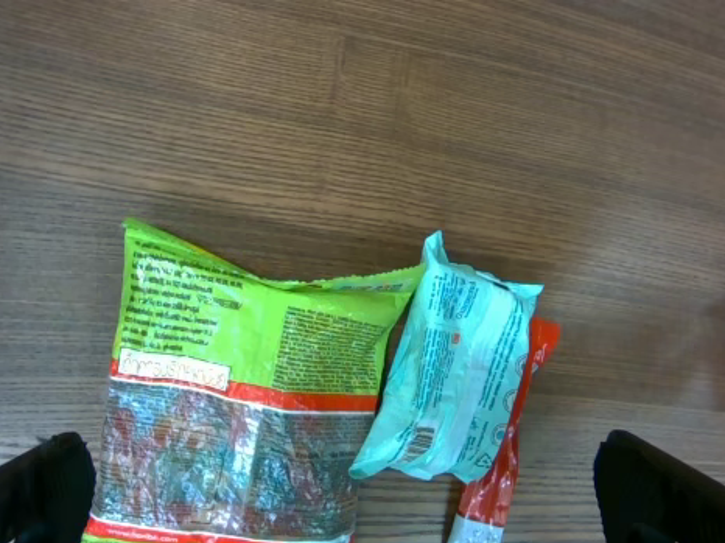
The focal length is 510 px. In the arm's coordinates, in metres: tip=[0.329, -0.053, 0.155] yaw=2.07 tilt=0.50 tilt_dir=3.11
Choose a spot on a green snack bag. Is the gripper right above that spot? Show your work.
Green snack bag: pixel (246, 363)
Where the gripper would land: (263, 344)
Error right in the picture ≈ -0.008 m
Error up in the picture ≈ -0.008 m
Picture right, in the arm's axes = (cos(yaw), sin(yaw)) = (cos(2.07), sin(2.07)) = (-0.479, 0.878)
Picture up, in the arm's axes = (-sin(yaw), cos(yaw)) = (-0.878, -0.479)
Move = error right · picture right + error up · picture up = -0.008 · (-0.479, 0.878) + (-0.008) · (-0.878, -0.479) = (0.011, -0.003) m
Goal = tip + move = (0.329, -0.053) + (0.011, -0.003) = (0.340, -0.056) m
Length of the move = √(0.011² + (-0.003)²) = 0.011 m
Lined up (within 0.02 m)? 0.011 < 0.02, so yes
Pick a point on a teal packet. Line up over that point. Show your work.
Teal packet: pixel (436, 434)
Where the gripper would land: (263, 344)
Error right in the picture ≈ 0.084 m
Error up in the picture ≈ -0.046 m
Picture right, in the arm's axes = (cos(yaw), sin(yaw)) = (cos(2.07), sin(2.07)) = (-0.479, 0.878)
Picture up, in the arm's axes = (-sin(yaw), cos(yaw)) = (-0.878, -0.479)
Move = error right · picture right + error up · picture up = 0.084 · (-0.479, 0.878) + (-0.046) · (-0.878, -0.479) = (0.000, 0.096) m
Goal = tip + move = (0.329, -0.053) + (0.000, 0.096) = (0.329, 0.043) m
Length of the move = √(0.000² + 0.096²) = 0.096 m
Lined up to begin with (within 0.02 m)? 0.096 ≥ 0.02, so no
